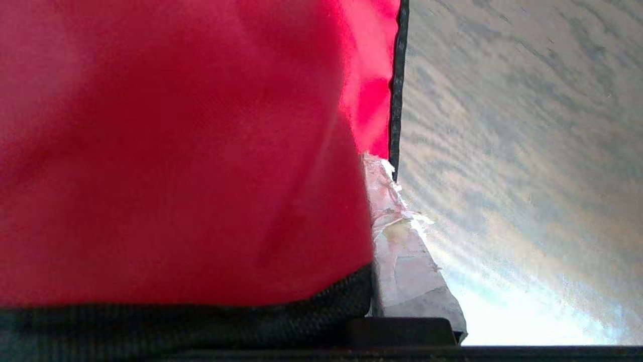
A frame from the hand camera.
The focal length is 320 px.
- In this picture, how far from the camera is pixel (424, 208) in mm?
- Close to 238 millimetres.
- I want to know how far pixel (410, 98) is from the camera. [mm]
- The camera is 217 millimetres from pixel (410, 98).
- Can you estimate how far pixel (424, 208) is from pixel (410, 98) in mm?
- Roughly 80 millimetres.
